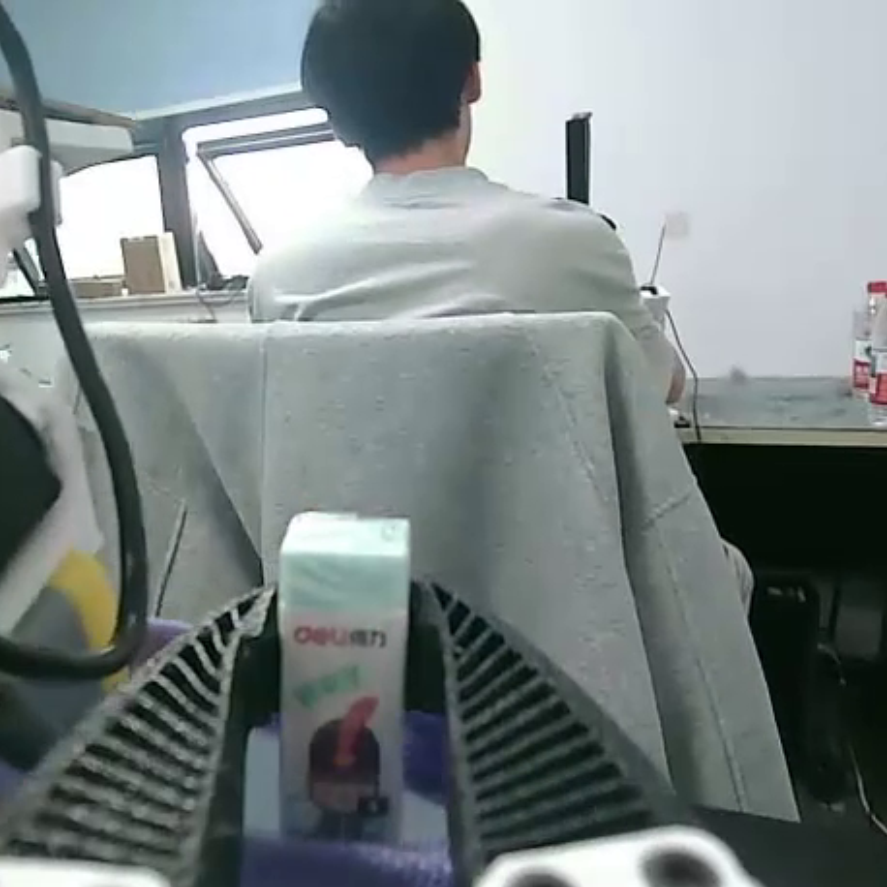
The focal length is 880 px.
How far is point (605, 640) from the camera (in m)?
0.58
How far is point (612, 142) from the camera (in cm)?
170.2
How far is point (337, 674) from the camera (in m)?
0.13
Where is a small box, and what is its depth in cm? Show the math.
Position in the image: (347, 669)
Edge pixels: (279, 677), (405, 677)
Span in the image = 405 - 279 = 126 px
Physical span: about 1.8 cm
Distance = focal length * physical span / span in the image = 880 * 1.8 / 126 = 12.6 cm
